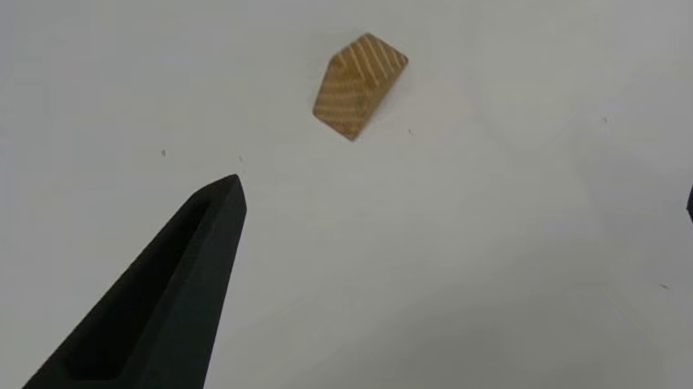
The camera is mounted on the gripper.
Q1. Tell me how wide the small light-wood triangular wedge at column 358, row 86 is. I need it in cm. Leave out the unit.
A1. 2.9

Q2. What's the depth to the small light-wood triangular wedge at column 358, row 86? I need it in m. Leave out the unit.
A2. 0.261

